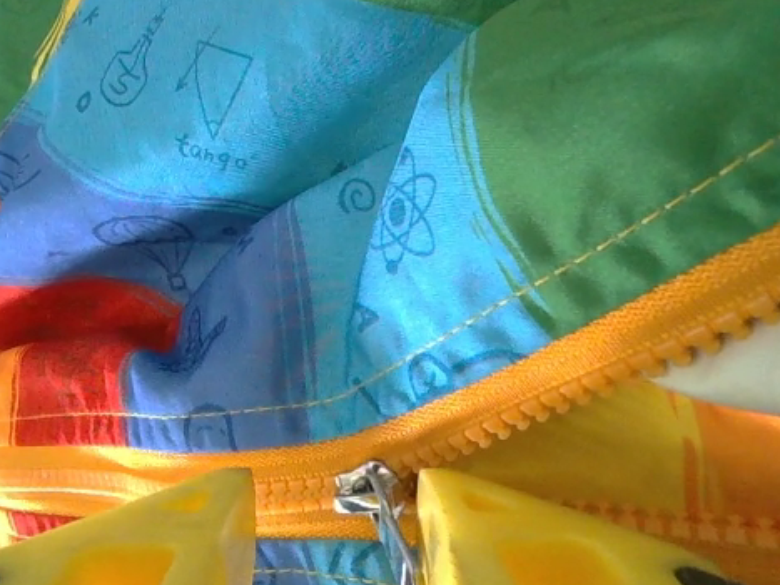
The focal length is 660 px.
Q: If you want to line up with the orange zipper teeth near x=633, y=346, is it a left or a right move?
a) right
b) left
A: a
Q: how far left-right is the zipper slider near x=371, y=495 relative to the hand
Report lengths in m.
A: Right 0.005 m.
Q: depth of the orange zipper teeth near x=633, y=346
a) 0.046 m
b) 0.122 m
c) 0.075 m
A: c
